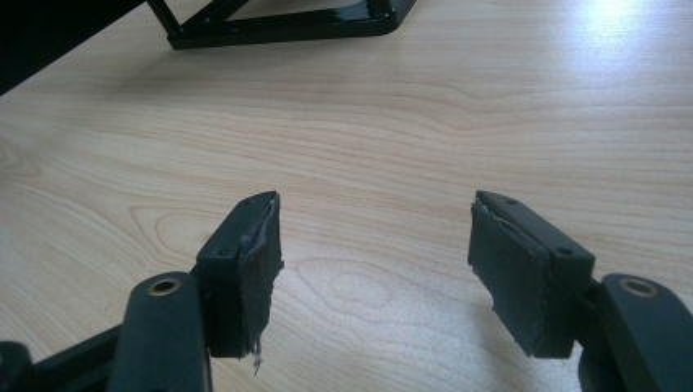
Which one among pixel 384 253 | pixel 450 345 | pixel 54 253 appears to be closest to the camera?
pixel 450 345

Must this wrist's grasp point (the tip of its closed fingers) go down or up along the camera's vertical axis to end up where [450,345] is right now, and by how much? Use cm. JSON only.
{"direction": "down", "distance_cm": 4.2}

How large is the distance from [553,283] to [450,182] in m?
0.094

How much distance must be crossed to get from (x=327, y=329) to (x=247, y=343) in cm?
6.3

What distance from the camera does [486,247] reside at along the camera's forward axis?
91 mm

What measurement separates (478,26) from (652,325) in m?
0.230

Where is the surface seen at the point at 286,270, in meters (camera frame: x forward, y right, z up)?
(0.153, -0.025, -0.032)

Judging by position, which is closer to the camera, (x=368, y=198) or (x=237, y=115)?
(x=368, y=198)

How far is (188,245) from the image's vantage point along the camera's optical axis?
182 millimetres

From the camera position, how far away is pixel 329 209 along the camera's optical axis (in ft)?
0.555

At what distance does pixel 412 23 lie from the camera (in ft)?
0.871

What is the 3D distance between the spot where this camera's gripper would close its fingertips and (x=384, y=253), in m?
0.038

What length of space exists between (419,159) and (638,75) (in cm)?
11.1

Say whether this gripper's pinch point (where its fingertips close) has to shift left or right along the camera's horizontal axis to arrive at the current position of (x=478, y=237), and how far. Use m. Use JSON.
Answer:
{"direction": "right", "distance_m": 0.027}

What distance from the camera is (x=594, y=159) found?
145mm

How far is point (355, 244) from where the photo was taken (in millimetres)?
152

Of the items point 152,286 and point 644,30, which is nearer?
point 152,286

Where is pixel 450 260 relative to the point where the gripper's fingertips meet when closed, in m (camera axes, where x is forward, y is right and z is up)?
(0.022, 0.031, -0.018)

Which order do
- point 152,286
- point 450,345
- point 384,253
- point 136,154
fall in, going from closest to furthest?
1. point 152,286
2. point 450,345
3. point 384,253
4. point 136,154

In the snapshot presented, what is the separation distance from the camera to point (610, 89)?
167 mm

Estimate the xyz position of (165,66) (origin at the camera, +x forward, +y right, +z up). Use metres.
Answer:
(0.362, -0.184, 0.133)

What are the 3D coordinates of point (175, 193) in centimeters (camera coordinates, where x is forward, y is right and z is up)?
(21.5, -10.3, 0.1)

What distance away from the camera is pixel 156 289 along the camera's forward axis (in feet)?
0.218

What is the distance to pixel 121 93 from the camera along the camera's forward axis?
34.9 centimetres

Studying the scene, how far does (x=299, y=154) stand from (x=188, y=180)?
0.074m

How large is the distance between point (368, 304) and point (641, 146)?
0.127 meters

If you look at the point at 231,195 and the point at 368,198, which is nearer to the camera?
the point at 368,198
